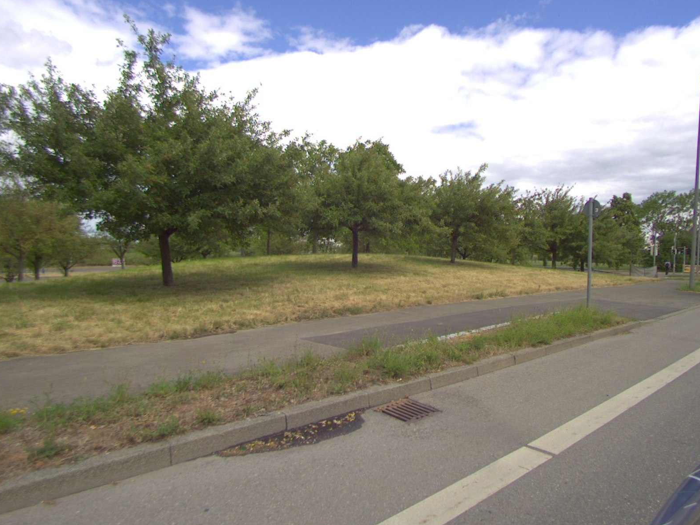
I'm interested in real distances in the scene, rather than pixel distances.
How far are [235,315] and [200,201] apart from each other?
301cm

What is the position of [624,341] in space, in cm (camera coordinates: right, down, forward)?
(517, 143, 827)

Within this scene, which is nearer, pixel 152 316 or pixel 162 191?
pixel 152 316

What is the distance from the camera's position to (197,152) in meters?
9.32

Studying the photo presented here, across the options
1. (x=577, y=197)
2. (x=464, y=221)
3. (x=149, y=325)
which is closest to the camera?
(x=149, y=325)

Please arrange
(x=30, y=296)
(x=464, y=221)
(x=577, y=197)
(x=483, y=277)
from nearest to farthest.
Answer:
(x=30, y=296)
(x=483, y=277)
(x=464, y=221)
(x=577, y=197)

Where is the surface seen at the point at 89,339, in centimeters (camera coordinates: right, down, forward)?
(-392, 112, 663)

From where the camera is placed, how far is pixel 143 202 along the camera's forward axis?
963cm

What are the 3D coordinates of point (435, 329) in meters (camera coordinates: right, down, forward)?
(1.65, 1.24, 8.45)

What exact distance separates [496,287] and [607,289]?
701 cm

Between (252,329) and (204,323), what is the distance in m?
0.87

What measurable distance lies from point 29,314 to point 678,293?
23.2m

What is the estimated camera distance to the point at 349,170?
60.0ft

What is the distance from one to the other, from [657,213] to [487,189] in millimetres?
62464

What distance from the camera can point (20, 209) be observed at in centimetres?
1885

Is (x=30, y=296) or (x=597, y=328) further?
(x=30, y=296)

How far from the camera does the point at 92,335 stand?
264 inches

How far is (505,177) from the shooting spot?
79.8 ft

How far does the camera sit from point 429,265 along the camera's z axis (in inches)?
845

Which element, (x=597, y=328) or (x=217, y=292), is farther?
(x=217, y=292)

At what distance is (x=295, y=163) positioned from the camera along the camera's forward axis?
477 inches

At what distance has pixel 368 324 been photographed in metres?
8.79

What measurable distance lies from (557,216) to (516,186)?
563 inches
